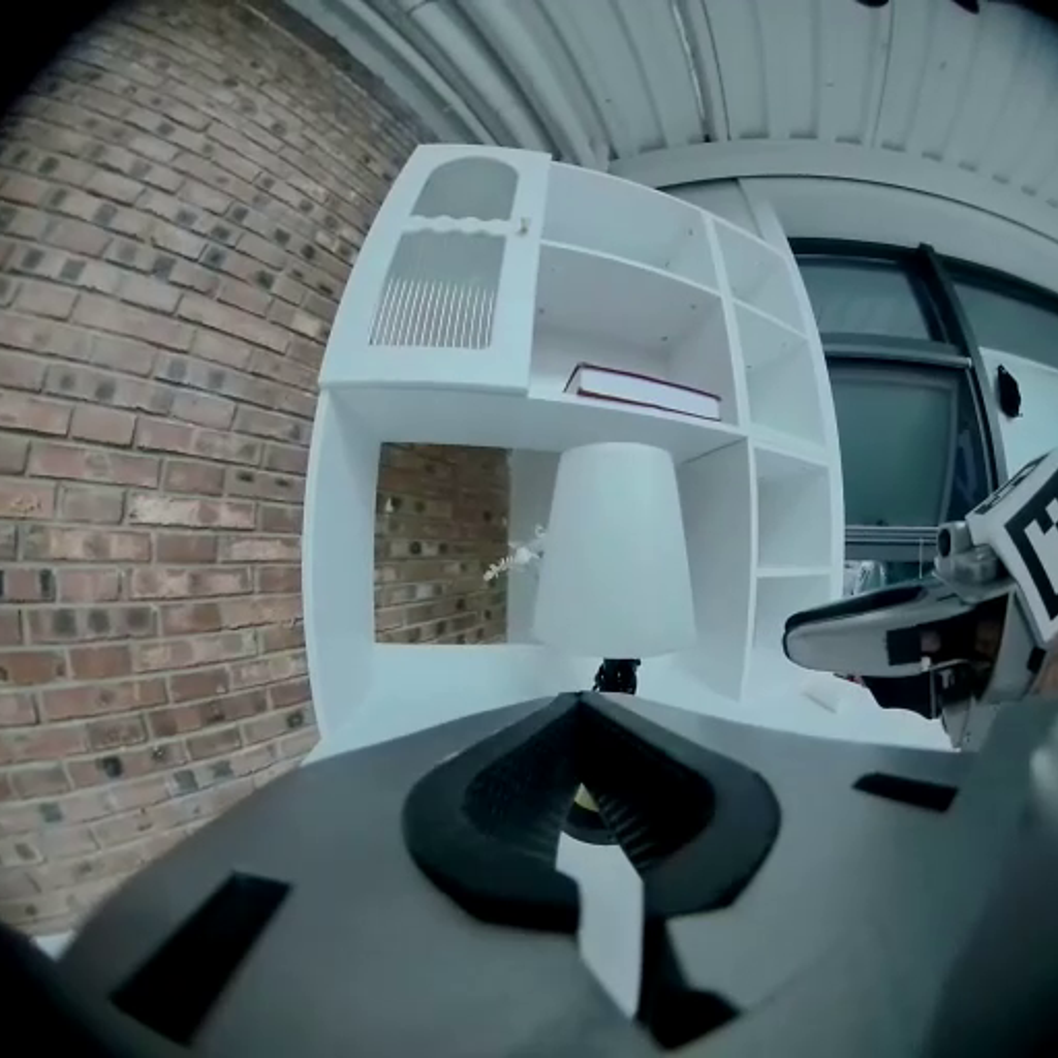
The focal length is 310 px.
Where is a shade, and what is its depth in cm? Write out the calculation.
Pixel: (612, 548)
Edges: (613, 443), (613, 658)
Size in pixels = 658 - 443 = 215 px
Real size ≈ 16.9 cm
Depth = focal length * real size / size in pixels = 310 * 16.9 / 215 = 24.4 cm
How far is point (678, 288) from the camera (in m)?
0.52
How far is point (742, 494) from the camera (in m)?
0.53
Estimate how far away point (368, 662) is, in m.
0.51
